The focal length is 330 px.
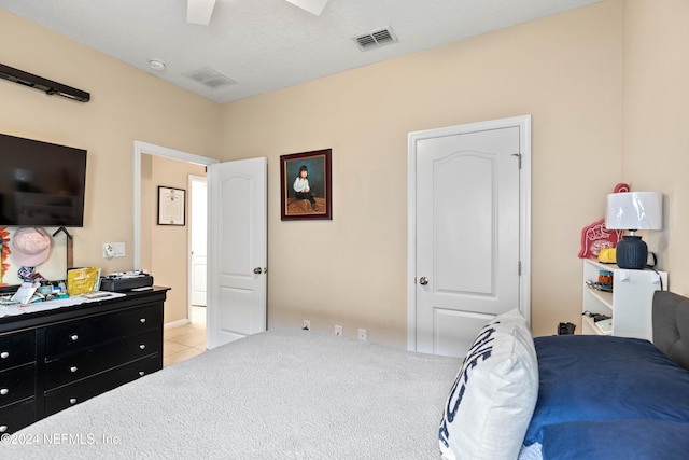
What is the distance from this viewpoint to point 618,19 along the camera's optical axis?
215 centimetres

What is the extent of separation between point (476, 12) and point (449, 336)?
2.40 m

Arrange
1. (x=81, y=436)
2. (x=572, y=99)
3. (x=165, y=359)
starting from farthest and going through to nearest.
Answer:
(x=165, y=359) → (x=572, y=99) → (x=81, y=436)

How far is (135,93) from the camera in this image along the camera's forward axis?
3088mm

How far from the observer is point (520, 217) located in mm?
2412

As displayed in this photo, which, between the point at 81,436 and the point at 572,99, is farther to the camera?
the point at 572,99

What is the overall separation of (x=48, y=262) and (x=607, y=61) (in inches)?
165

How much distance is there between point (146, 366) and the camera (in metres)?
2.69

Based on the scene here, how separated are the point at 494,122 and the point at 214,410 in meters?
2.53

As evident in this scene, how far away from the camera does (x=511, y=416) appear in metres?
0.85

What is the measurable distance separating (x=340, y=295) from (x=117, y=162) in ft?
7.74

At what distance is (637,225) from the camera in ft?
5.07

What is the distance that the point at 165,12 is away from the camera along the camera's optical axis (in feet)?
7.50

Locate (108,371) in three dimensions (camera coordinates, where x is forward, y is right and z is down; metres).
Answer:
(2.40, -1.72, 1.03)

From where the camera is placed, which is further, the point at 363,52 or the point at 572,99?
the point at 363,52

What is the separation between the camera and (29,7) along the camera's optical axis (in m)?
2.25

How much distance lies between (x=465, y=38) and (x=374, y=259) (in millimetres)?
1952

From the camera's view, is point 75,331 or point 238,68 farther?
point 238,68

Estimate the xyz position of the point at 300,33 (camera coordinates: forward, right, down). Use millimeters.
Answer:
(2547, -336, -1510)

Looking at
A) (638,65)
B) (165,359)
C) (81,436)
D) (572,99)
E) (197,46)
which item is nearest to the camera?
(81,436)

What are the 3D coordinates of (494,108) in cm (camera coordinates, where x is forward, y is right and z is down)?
(253, 115, -93)

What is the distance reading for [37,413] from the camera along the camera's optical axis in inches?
79.5

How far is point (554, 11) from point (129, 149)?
3598mm
